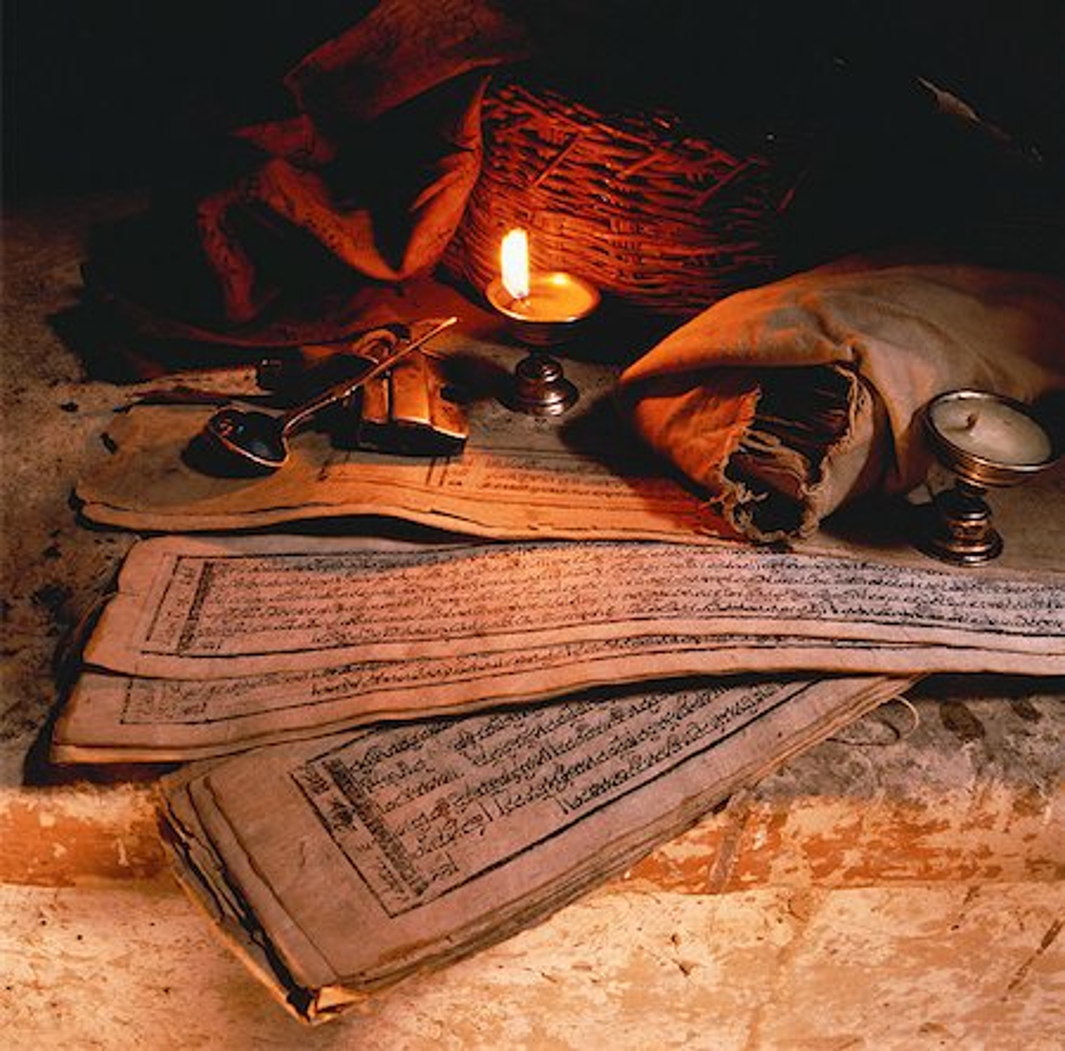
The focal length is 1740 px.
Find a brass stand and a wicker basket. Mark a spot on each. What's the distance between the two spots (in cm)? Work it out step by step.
Brass stand: pixel (971, 486), depth ≈ 90.4 cm
Wicker basket: pixel (618, 204), depth ≈ 101.6 cm
Offset across the image ≈ 24.3 cm
Depth offset = 101.6 − 90.4 = 11.2 cm
Distance = √(offset across the image² + depth offset²) = √(24.3² + 11.2²) = 26.8 cm
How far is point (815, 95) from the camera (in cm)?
99.6
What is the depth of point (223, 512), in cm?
94.1
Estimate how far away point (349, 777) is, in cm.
81.6
